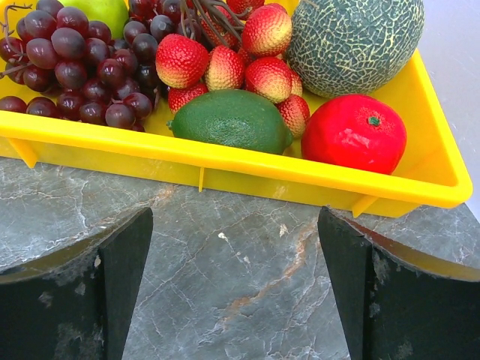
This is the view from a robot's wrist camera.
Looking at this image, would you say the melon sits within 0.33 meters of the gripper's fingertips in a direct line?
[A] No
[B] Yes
B
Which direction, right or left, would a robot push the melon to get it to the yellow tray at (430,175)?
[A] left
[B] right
B
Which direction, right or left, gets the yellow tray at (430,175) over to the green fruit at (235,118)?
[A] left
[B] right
A
